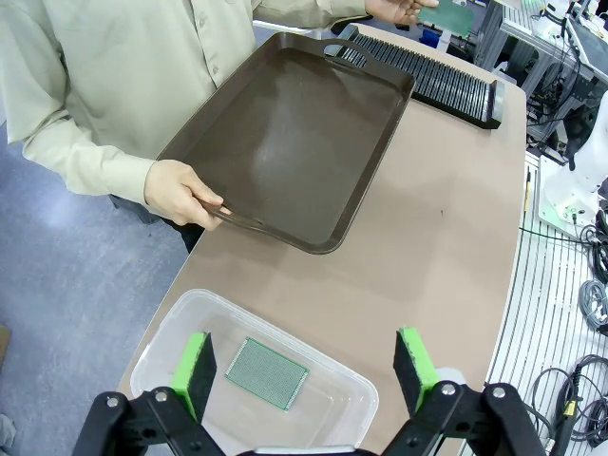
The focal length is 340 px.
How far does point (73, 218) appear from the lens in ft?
5.24

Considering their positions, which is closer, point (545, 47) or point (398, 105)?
point (398, 105)

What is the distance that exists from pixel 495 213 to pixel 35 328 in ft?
6.56

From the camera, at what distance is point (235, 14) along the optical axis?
513 millimetres

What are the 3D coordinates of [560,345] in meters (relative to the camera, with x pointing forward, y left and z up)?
(0.673, -0.656, -0.289)

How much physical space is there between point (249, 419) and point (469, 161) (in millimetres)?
703

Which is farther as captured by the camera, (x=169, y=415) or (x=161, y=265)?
(x=161, y=265)

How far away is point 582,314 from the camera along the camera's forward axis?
70.3 centimetres

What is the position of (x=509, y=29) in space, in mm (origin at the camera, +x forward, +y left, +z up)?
(1265, -1014, 1001)

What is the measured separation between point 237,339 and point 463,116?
0.73 meters

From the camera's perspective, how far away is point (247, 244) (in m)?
0.62

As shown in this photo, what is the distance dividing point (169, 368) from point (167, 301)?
12.0 centimetres

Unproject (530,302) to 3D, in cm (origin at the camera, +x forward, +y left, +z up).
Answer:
(71.8, -56.6, -17.5)

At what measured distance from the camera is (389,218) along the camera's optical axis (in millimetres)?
654

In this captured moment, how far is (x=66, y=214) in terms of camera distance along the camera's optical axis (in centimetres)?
160.9

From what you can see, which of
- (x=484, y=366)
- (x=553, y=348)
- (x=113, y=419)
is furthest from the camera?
(x=553, y=348)

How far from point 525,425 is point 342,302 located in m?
0.52

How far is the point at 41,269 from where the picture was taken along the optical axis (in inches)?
57.95

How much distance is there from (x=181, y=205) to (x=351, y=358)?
1.186 ft

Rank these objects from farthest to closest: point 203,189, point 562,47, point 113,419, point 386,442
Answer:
point 562,47 → point 386,442 → point 203,189 → point 113,419

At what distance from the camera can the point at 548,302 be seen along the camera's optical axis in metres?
0.72

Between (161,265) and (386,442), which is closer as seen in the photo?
(386,442)

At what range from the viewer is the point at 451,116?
77.6 centimetres
